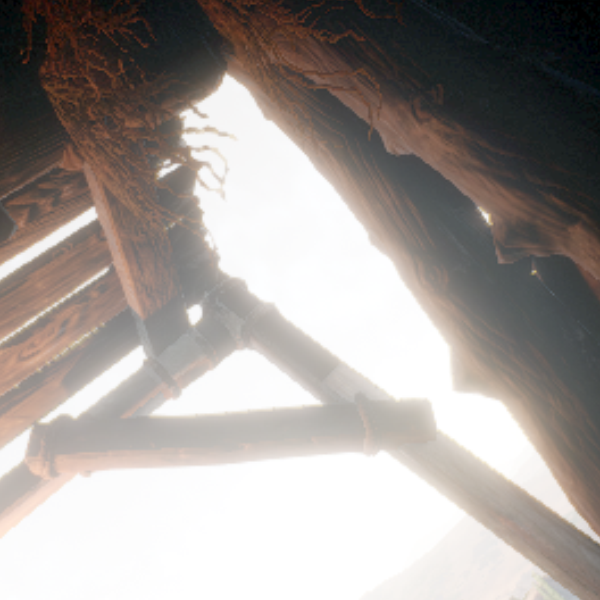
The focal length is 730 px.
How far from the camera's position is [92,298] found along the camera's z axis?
4011mm

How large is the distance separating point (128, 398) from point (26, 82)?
2.44 metres

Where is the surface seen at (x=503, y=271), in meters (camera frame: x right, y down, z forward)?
(0.72, -0.12, 2.62)

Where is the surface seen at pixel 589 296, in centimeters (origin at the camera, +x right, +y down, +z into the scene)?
(101, -3, 257)

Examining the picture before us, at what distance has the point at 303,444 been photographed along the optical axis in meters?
4.06

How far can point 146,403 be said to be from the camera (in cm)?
443

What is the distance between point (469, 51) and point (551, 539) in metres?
2.75

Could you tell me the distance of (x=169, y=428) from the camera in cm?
410

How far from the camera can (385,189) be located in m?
2.70

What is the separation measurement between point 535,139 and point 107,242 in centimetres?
258

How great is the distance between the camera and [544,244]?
6.06 ft

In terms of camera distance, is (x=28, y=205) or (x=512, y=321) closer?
(x=512, y=321)

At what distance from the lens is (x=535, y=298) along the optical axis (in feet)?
8.62

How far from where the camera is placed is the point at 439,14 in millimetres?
2037

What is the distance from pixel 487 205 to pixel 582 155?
0.92 feet

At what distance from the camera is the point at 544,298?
8.72ft

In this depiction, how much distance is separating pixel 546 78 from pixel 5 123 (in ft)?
5.44

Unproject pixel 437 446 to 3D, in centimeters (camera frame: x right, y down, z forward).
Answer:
(73, 74, 411)

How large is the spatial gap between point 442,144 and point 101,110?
101 cm
